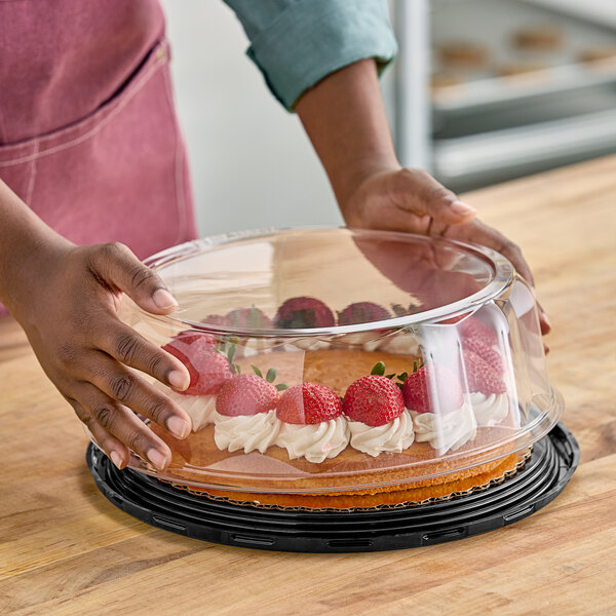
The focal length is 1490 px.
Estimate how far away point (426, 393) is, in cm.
84.5
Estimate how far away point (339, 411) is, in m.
0.841
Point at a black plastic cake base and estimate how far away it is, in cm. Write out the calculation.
Position in the image: (345, 523)
Endpoints: (123, 510), (567, 482)
Apparent size = √((567 − 123)² + (510 − 482)²) = 445 px
Physical size ≈ 25.0 cm
Distance from the camera = focal length × physical size / apparent size = 1490 × 25.0 / 445 = 83.7 cm
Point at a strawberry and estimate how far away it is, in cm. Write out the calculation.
Position in the image: (201, 364)
Endpoints: (178, 338), (220, 387)
Apparent size = √((220 − 178)² + (387 − 338)²) = 65 px
Physical size ≈ 3.7 cm
Distance from the camera = focal length × physical size / apparent size = 1490 × 3.7 / 65 = 84.8 cm
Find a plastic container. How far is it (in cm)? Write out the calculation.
Position in the image: (346, 363)
Endpoints: (124, 317), (543, 370)
Apparent size = √((543 − 124)² + (370 − 317)²) = 422 px
Physical size ≈ 24.4 cm
Distance from the camera = focal length × physical size / apparent size = 1490 × 24.4 / 422 = 86.2 cm
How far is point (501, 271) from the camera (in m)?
0.936
